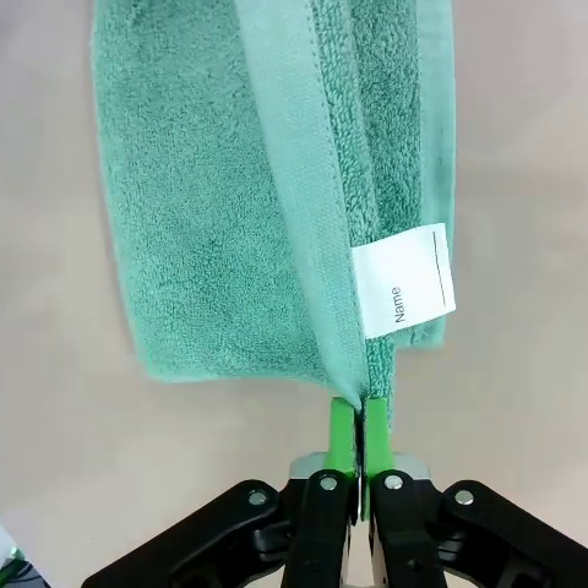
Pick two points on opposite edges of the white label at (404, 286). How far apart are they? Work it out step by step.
True size ≈ 3.0 cm
Edge pixels: (396, 235), (411, 324)
Size in the image = √((411 - 396)² + (324 - 235)²) = 90 px
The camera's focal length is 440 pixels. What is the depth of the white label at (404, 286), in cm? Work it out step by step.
Depth = focal length × true size / size in the image = 440 × 3.0 / 90 = 14.7 cm
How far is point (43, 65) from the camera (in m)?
0.16
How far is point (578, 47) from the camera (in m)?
0.19
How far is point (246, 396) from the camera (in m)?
0.24
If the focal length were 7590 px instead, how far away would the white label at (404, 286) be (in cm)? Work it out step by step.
Depth = focal length × true size / size in the image = 7590 × 3.0 / 90 = 253.0 cm
